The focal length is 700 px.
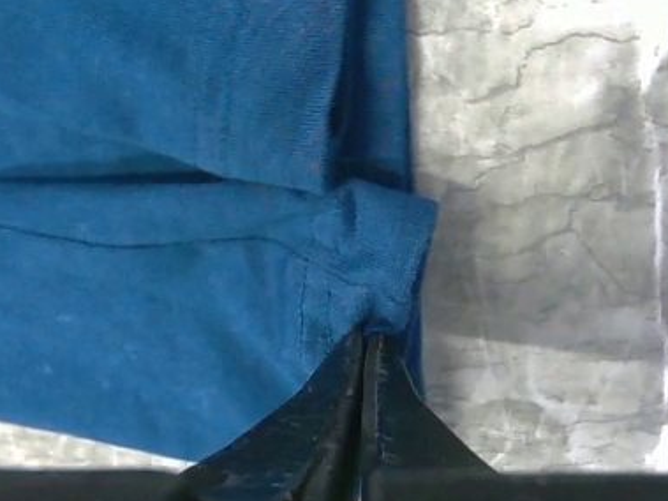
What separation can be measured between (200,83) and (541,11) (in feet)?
0.206

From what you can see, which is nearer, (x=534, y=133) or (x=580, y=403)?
(x=534, y=133)

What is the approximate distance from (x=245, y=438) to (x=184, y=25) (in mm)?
78

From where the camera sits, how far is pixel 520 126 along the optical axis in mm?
128

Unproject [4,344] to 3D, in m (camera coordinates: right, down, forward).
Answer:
(-0.090, 0.026, 0.197)

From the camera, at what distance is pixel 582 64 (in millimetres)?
120

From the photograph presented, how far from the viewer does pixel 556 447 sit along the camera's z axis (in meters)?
0.163

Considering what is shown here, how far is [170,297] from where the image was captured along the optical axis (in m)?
0.172

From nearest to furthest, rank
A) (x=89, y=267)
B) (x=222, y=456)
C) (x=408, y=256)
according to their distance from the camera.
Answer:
(x=222, y=456), (x=408, y=256), (x=89, y=267)

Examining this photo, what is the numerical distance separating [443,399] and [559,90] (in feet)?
0.260

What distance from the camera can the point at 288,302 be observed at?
15.9 cm

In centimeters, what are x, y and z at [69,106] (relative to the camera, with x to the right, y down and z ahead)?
(-5.2, -2.8, 14.2)

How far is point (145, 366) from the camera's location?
18.5 cm

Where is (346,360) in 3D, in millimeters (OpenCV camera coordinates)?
(2, 20, 125)

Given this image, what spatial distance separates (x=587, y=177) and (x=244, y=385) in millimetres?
98

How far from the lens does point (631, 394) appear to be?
0.149 metres

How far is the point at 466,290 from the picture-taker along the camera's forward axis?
15.0 centimetres

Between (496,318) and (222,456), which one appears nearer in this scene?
(222,456)

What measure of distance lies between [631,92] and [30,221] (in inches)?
5.43

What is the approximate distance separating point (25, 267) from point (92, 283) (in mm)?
18

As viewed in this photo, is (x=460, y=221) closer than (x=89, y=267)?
Yes

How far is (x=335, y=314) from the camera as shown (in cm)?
15.2

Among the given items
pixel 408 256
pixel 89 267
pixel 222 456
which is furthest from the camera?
pixel 89 267
